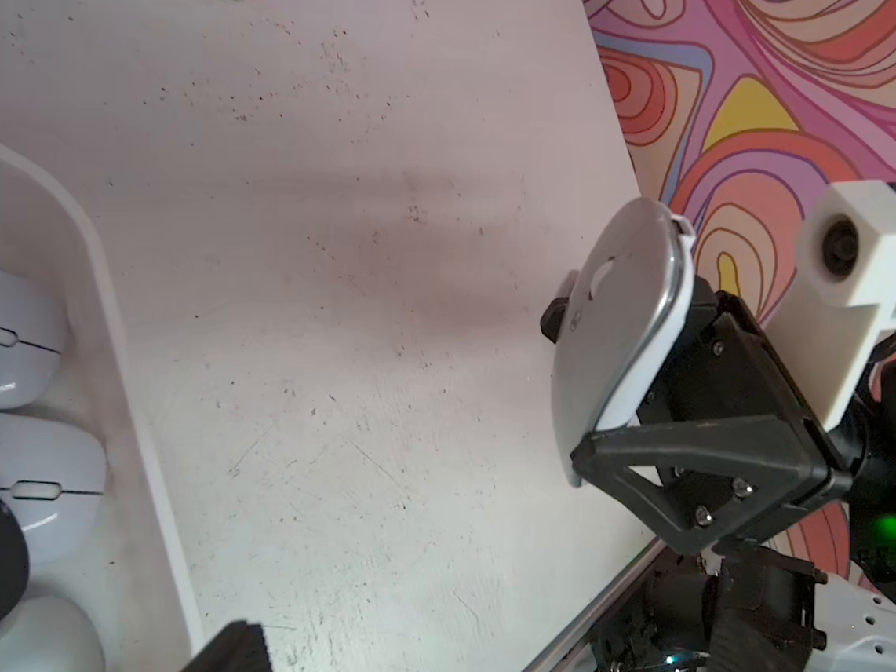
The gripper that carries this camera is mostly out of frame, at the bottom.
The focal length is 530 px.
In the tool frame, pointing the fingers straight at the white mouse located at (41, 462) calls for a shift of 19.3 cm left and 4.6 cm down.
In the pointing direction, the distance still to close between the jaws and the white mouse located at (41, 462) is 11.4 cm.
